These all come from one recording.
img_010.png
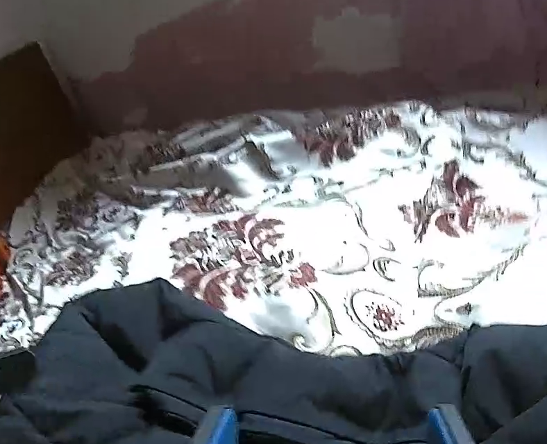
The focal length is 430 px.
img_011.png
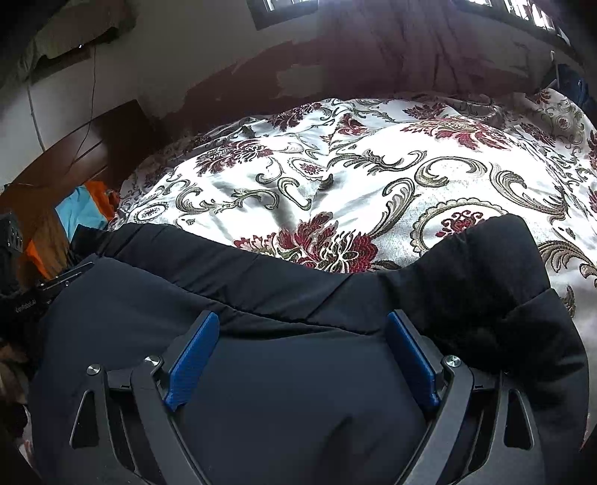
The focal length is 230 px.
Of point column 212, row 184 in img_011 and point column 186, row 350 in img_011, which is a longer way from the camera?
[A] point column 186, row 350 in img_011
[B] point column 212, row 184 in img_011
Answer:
[B]
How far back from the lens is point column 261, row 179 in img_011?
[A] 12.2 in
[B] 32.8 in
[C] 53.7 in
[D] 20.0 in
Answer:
[A]
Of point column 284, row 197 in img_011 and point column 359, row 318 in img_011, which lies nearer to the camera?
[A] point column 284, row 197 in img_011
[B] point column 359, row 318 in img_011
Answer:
[B]
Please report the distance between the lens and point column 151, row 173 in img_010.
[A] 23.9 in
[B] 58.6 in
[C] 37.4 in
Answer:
[C]
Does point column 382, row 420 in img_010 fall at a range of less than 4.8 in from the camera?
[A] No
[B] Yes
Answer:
[A]
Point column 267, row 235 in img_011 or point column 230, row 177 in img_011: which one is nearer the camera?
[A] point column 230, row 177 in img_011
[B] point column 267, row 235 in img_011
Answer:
[B]
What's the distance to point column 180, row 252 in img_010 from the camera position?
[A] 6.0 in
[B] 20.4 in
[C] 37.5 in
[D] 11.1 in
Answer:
[B]
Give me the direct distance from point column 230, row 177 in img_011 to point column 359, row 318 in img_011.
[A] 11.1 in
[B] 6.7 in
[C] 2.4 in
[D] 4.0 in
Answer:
[A]
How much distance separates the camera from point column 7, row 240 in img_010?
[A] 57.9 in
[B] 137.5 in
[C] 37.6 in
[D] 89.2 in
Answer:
[C]
